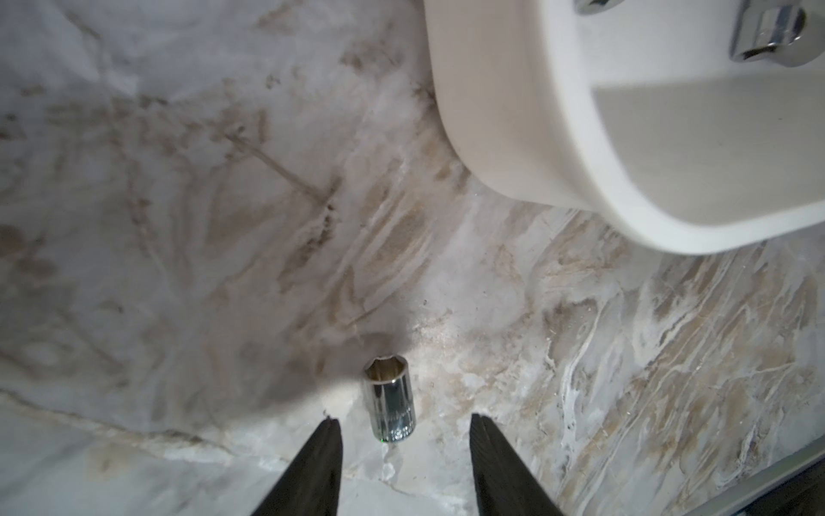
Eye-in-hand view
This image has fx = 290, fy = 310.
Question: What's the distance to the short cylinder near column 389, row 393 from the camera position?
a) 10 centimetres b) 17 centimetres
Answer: a) 10 centimetres

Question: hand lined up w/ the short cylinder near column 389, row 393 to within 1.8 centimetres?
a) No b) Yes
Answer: b) Yes

